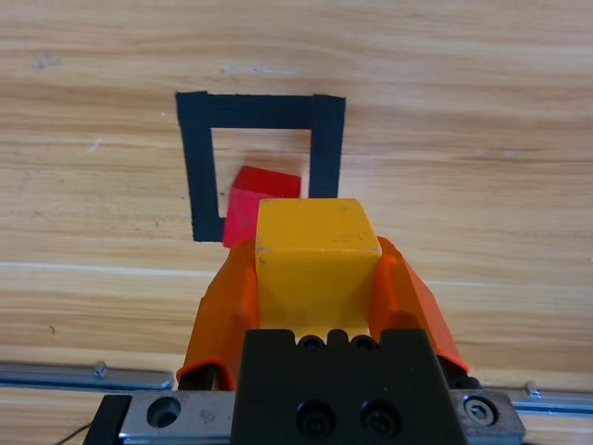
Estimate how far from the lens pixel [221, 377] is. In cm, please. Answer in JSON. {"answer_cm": 8.8}
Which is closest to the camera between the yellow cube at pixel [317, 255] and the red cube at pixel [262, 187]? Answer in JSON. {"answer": "yellow cube"}
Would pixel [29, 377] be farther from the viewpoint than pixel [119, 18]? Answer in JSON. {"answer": true}
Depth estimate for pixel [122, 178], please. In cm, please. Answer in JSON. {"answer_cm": 24.5}
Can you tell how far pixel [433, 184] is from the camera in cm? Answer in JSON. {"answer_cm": 23.8}
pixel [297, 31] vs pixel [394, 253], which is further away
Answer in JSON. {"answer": "pixel [297, 31]"}
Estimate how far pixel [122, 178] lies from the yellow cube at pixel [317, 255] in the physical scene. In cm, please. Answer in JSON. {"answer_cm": 18.2}
